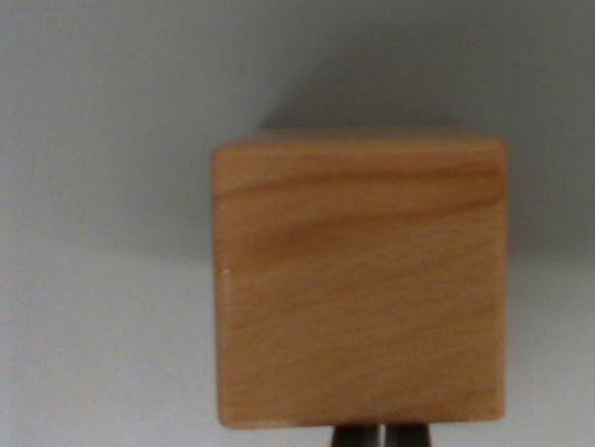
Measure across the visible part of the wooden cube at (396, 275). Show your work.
Actual size ≈ 4.2 cm
Opposite edges: (216, 279), (505, 273)
Size in pixels = √((505 − 216)² + (279 − 273)²) = 289 px
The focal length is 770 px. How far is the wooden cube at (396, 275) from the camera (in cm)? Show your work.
Depth = focal length × actual size / size in pixels = 770 × 4.2 / 289 = 11.2 cm
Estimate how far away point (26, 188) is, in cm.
15.5
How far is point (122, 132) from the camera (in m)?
0.155
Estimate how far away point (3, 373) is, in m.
0.158
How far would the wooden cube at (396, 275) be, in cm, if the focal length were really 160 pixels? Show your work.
Depth = focal length × actual size / size in pixels = 160 × 4.2 / 289 = 2.3 cm
